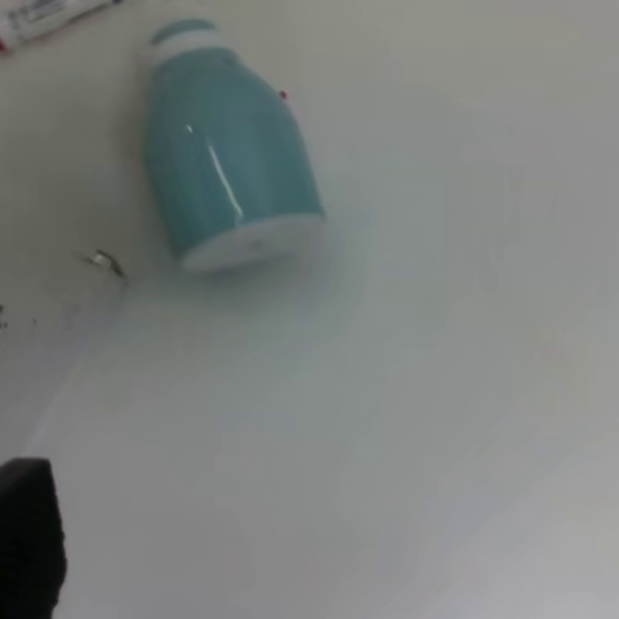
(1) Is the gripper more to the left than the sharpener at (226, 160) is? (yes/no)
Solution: No.
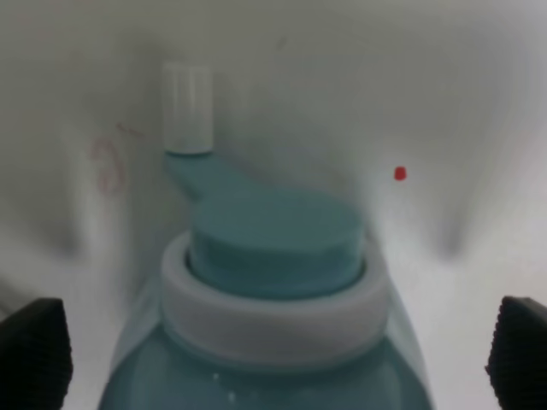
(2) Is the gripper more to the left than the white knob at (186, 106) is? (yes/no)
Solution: No.
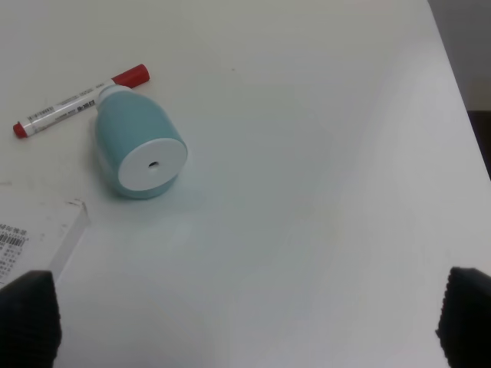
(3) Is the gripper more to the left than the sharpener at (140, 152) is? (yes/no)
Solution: No.
